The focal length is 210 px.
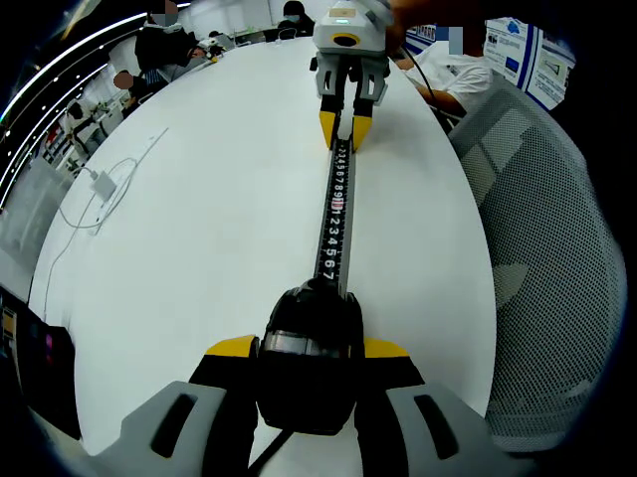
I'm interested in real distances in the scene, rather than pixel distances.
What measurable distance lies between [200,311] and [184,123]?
0.43 metres

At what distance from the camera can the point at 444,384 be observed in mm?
126

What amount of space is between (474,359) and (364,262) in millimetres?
147

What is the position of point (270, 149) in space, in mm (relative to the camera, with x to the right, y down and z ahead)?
(-59, -126, 263)

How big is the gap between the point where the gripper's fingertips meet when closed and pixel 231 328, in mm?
87

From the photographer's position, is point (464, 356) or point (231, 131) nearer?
point (464, 356)

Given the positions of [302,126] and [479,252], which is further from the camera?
[302,126]

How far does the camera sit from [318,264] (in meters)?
0.18

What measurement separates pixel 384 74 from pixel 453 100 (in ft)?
2.44

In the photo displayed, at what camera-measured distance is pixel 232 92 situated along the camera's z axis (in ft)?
1.35

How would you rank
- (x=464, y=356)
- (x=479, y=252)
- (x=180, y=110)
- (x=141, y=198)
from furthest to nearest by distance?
(x=180, y=110), (x=141, y=198), (x=479, y=252), (x=464, y=356)

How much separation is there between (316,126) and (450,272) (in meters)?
0.26

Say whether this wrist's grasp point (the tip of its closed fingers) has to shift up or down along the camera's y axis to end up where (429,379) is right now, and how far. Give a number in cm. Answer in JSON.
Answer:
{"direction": "down", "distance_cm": 5.7}

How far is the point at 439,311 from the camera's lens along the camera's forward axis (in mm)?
155

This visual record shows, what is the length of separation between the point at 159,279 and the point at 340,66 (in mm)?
328

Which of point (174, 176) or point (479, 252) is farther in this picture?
point (174, 176)

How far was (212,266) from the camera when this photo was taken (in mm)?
187

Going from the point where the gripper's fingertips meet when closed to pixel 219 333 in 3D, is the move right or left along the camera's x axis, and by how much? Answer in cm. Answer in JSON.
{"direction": "left", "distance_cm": 8.5}

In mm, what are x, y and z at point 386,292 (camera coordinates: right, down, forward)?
(62, 43, 167)

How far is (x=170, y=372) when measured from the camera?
0.14 metres

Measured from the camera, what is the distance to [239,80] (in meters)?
0.46

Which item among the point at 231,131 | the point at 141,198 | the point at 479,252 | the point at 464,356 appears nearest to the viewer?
the point at 464,356

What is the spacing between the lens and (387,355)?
8.5 centimetres

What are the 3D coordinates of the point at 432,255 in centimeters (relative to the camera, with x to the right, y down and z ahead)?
(11.3, 1.3, 17.8)

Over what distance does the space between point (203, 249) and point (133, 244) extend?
0.427 feet

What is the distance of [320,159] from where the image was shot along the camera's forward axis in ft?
0.80

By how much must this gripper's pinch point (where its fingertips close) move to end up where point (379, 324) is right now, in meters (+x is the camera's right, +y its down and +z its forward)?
(0.050, 0.008, 0.040)
